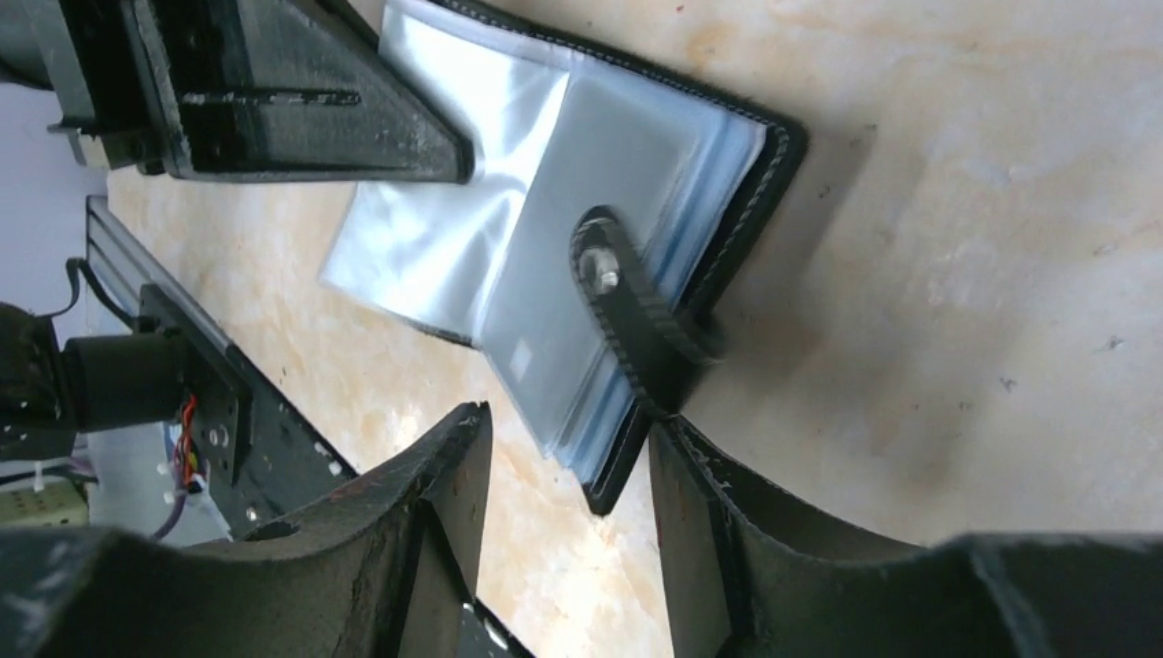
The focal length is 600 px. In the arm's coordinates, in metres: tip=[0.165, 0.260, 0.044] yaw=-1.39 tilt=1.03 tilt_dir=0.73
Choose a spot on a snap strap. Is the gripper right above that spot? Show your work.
Snap strap: pixel (623, 294)
Where the gripper would land: (575, 412)
Gap right in the image ≈ 0.019 m
Gap up in the image ≈ 0.030 m
Image right, in the arm's axes = (cos(yaw), sin(yaw)) = (cos(-1.39), sin(-1.39)) = (0.180, -0.984)
Image up, in the arm's axes = (-sin(yaw), cos(yaw)) = (0.984, 0.180)
Move = gap right × image right + gap up × image up = 0.019 × (0.180, -0.984) + 0.030 × (0.984, 0.180) = (0.033, -0.013) m
Goal = tip + move = (0.165, 0.260) + (0.033, -0.013) = (0.198, 0.247) m
Distance to move = √(0.033² + (-0.013)²) = 0.035 m
Lined up (within 0.02 m)? 0.035 ≥ 0.02, so no
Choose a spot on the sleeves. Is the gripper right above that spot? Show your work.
Sleeves: pixel (549, 233)
Where the gripper would land: (575, 412)
Gap right in the image ≈ -0.016 m
Gap up in the image ≈ 0.048 m
Image right, in the arm's axes = (cos(yaw), sin(yaw)) = (cos(-1.39), sin(-1.39)) = (0.180, -0.984)
Image up, in the arm's axes = (-sin(yaw), cos(yaw)) = (0.984, 0.180)
Move = gap right × image right + gap up × image up = -0.016 × (0.180, -0.984) + 0.048 × (0.984, 0.180) = (0.044, 0.024) m
Goal = tip + move = (0.165, 0.260) + (0.044, 0.024) = (0.209, 0.284) m
Distance to move = √(0.044² + 0.024²) = 0.050 m
Lined up (within 0.02 m)? 0.050 ≥ 0.02, so no
